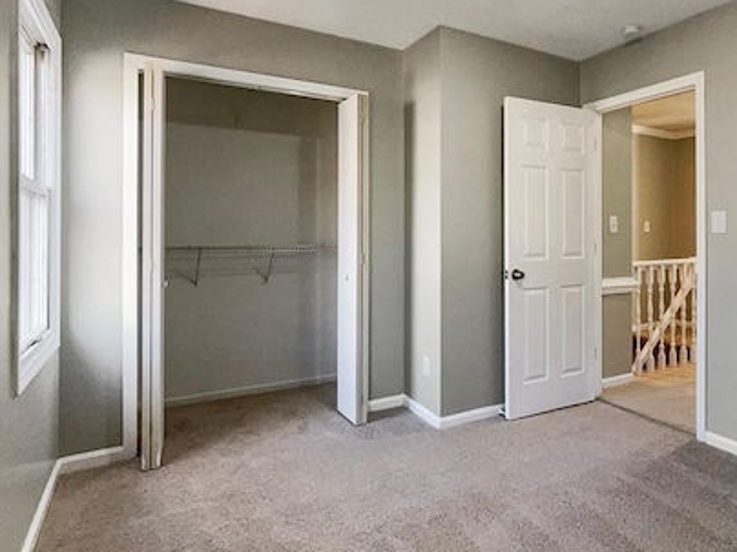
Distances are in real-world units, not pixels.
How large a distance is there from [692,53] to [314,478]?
314cm

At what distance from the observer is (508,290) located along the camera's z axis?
3207 mm

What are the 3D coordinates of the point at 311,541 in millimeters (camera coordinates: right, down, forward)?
(-198, 1011, 2149)

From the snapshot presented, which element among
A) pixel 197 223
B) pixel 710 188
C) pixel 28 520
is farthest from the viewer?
pixel 197 223

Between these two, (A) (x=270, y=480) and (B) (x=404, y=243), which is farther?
(B) (x=404, y=243)

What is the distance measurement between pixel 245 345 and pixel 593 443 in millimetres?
2534

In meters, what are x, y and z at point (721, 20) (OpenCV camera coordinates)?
(1.98, -1.43, 2.44)

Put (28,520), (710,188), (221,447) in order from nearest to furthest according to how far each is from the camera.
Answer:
(28,520) → (710,188) → (221,447)

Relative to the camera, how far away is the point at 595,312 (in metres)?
3.54

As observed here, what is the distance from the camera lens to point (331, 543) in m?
2.13

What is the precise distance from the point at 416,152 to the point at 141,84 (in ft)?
5.40

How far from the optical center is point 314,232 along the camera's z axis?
4.23m

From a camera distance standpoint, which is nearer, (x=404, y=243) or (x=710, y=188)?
(x=710, y=188)

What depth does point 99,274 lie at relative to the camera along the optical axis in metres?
2.83

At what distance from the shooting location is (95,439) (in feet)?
9.65

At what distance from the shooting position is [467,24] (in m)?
2.92

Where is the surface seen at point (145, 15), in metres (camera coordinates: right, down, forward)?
(-1.20, -1.44, 2.78)

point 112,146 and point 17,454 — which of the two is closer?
point 17,454

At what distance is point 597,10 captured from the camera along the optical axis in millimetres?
2603

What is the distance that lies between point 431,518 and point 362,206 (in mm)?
1762

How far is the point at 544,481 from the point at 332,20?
2.81 metres

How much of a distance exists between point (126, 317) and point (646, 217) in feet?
18.6

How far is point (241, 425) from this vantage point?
3436 millimetres
